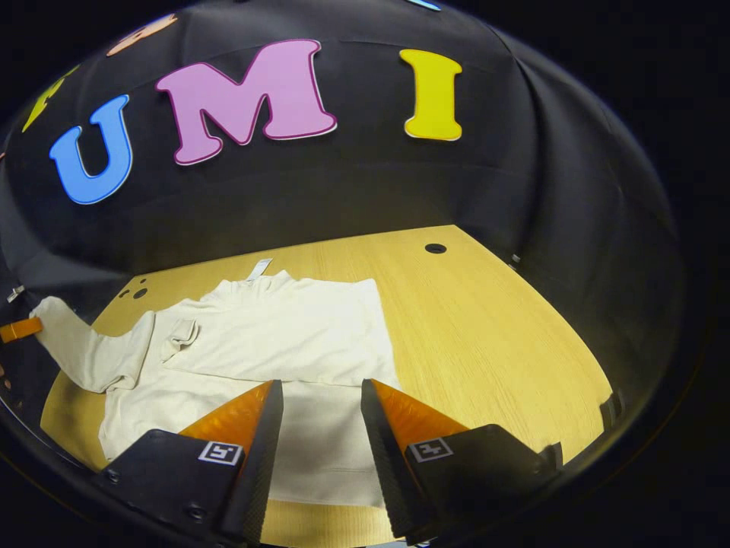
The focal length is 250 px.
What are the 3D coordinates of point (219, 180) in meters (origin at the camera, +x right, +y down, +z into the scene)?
(-0.316, -0.248, 0.443)

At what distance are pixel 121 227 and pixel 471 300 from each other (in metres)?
0.880

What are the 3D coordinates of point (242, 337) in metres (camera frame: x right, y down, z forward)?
(-0.197, 0.120, 0.352)

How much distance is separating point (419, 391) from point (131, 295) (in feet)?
2.549

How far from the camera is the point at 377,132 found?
0.463 meters

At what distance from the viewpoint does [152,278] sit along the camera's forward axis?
0.544 meters

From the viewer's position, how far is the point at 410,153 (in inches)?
20.66

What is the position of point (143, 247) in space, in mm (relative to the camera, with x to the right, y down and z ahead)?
(-623, -94, 482)

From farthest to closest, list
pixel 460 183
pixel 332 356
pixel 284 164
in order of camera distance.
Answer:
pixel 460 183 → pixel 284 164 → pixel 332 356

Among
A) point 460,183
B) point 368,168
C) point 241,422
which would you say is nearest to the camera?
point 241,422

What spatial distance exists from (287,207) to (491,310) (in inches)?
20.44

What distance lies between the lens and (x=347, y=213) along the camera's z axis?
2.043 ft

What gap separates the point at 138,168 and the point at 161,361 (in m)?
0.496

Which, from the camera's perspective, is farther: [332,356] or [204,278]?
[204,278]

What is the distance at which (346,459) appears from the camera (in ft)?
0.612

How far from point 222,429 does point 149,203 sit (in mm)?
639

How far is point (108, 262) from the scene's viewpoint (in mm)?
447

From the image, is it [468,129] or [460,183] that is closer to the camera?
[468,129]

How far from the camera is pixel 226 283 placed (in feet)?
1.591

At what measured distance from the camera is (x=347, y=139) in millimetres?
461

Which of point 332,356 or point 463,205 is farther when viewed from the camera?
point 463,205

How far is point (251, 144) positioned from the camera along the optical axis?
40.5cm

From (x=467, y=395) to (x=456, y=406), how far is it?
0.024m
